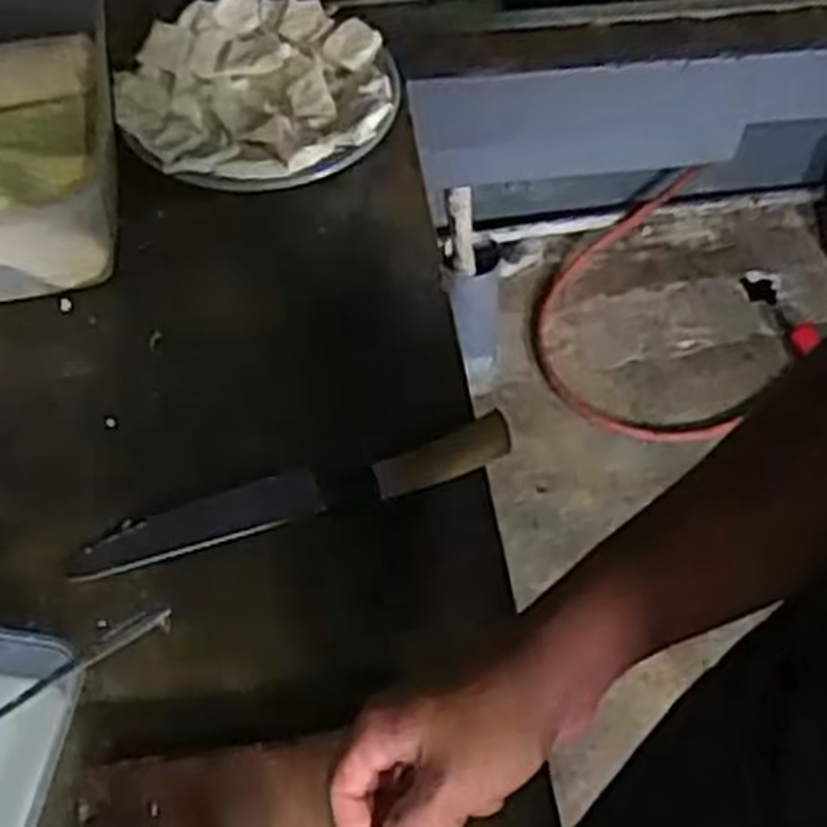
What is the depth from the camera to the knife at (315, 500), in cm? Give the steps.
Edge pixels: (70, 564), (510, 436)
True size across the view ≈ 28.0 cm
Size in pixels = √((510 - 70)² + (564 - 436)²) = 458 px
Focal length ≈ 1070 px
Distance = focal length · true size / size in pixels = 1070 · 28.0 / 458 = 65.4 cm
